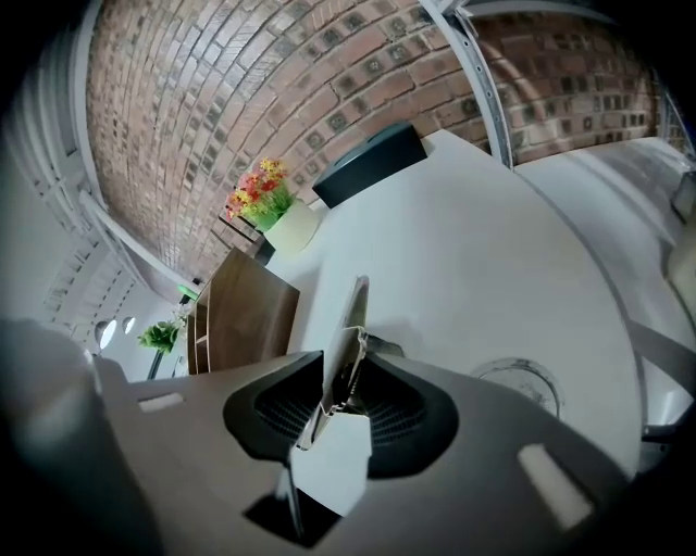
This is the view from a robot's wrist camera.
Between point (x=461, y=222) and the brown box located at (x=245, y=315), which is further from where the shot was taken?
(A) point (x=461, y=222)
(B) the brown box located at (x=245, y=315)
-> B
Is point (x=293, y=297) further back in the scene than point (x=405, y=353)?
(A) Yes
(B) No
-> A
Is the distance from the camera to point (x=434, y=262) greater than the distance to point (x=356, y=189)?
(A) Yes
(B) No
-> B
